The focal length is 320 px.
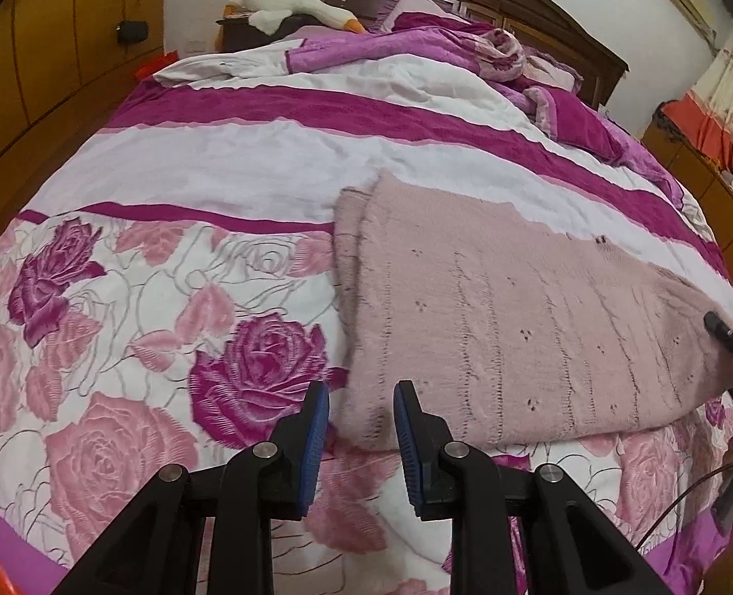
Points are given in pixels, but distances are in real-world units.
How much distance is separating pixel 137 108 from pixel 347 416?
0.594m

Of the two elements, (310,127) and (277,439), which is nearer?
(277,439)

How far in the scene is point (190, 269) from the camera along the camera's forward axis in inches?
7.72

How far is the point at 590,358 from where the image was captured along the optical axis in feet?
0.623

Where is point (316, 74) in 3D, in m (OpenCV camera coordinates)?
(-0.089, -0.413, 0.472)

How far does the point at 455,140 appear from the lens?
39.4 cm

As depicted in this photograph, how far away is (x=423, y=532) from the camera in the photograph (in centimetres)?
12.2

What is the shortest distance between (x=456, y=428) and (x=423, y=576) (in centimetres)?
8.4

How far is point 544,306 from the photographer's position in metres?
0.217

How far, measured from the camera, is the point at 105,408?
12.7cm

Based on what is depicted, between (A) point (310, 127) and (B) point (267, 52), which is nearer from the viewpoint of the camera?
(A) point (310, 127)

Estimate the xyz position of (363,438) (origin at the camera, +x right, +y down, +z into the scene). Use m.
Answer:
(-0.001, 0.066, 0.138)

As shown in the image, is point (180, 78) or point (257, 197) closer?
point (257, 197)

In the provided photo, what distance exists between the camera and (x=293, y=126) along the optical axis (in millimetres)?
334

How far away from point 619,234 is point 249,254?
487mm

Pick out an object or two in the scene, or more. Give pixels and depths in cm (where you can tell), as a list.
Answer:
- pale pink knitted sweater (515, 334): 19.3 cm
- rose-patterned bedspread (155, 324): 16.6 cm
- low cabinet (709, 181)
- stuffed goose (294, 8)
- crumpled purple blanket (463, 52): 52.1 cm

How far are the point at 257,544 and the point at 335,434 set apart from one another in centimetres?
10.3

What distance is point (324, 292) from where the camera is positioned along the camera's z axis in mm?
203
